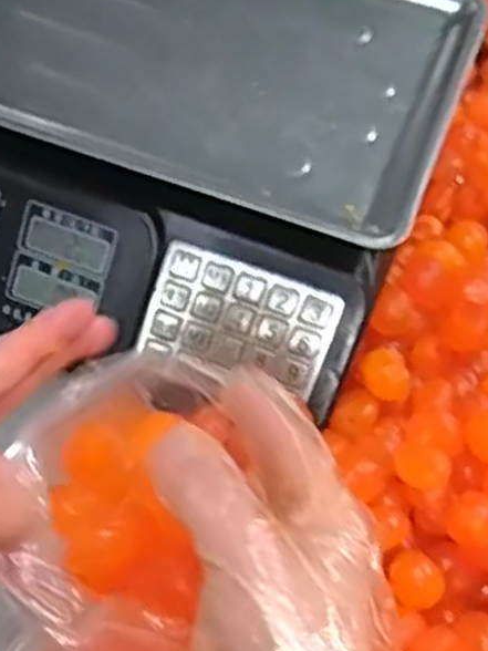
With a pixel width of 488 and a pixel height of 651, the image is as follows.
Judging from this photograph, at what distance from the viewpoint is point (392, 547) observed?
492 mm

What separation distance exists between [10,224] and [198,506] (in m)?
0.334

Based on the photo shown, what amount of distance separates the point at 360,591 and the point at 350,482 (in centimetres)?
21.4

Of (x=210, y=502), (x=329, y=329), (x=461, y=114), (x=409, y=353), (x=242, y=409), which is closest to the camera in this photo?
(x=210, y=502)

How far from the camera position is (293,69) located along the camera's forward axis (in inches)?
23.74

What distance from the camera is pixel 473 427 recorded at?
19.97 inches

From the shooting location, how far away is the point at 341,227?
0.516 m

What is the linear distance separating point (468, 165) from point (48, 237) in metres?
0.328

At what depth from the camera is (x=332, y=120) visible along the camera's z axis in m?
0.573

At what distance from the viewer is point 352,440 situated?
20.76 inches

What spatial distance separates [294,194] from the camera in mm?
535

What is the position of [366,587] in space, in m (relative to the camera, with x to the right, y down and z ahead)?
(0.041, 0.086, 0.280)

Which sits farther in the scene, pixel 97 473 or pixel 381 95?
pixel 381 95

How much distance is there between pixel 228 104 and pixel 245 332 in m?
0.146

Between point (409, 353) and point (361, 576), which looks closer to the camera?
point (361, 576)

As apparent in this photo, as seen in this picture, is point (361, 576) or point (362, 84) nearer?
point (361, 576)

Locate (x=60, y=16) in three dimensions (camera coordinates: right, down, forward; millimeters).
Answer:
(-123, -202, 597)

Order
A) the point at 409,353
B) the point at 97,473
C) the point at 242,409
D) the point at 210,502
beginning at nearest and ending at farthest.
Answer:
the point at 210,502, the point at 242,409, the point at 97,473, the point at 409,353

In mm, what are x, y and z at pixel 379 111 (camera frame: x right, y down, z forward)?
(82, -131, 577)

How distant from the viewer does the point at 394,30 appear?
619mm

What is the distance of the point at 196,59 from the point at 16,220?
160 millimetres

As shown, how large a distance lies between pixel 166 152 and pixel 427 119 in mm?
162

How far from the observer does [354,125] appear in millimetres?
570
